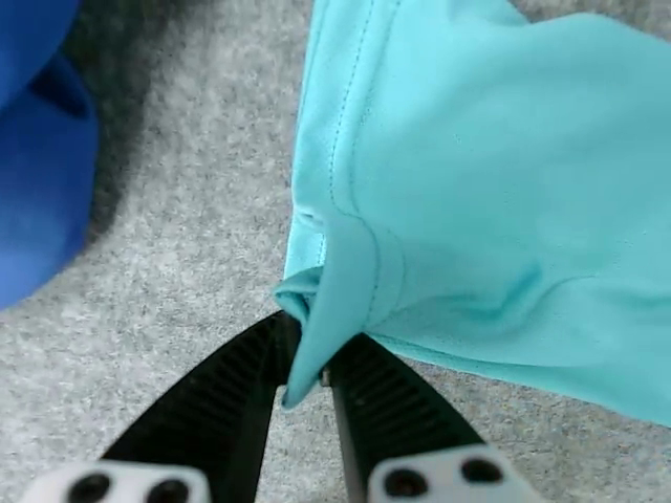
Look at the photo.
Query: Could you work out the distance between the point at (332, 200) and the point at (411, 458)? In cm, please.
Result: 9.3 cm.
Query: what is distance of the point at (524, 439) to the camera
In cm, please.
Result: 21.7 cm.
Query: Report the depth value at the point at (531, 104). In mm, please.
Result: 140 mm.
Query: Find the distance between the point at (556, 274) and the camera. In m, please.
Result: 0.166 m.
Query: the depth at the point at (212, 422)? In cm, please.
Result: 8.9 cm.
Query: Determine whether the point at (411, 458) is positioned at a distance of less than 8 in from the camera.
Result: Yes.
